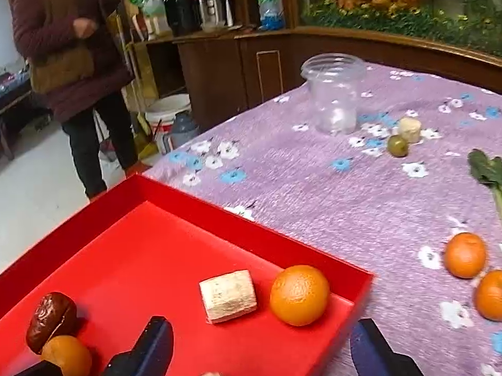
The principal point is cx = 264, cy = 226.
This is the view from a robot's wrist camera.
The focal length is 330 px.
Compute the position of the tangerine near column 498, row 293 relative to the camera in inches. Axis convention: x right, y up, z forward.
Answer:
(5.9, -1.4, 6.5)
